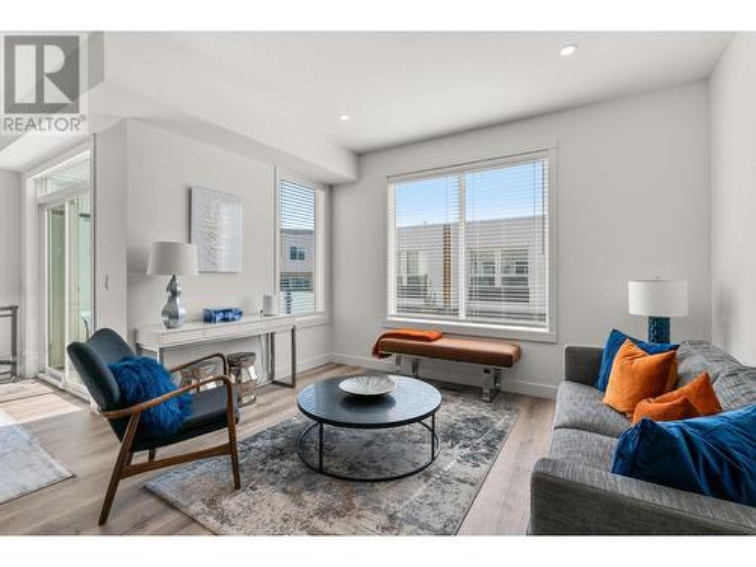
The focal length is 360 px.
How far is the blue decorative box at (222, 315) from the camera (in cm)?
331.7
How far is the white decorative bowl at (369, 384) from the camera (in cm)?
251.0
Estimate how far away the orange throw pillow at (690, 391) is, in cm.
150.2
